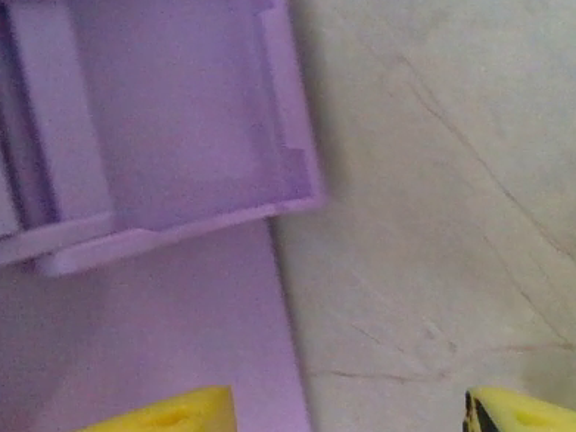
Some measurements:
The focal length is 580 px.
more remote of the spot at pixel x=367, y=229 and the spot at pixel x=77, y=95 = The spot at pixel x=367, y=229.
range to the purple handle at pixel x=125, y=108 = 10 centimetres.
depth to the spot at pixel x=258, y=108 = 11 centimetres.
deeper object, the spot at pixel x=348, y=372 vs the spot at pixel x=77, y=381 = The spot at pixel x=348, y=372.
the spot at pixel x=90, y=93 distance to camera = 9 centimetres.
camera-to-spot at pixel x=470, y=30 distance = 9 centimetres.
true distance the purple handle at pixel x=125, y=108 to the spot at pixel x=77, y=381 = 5 centimetres.
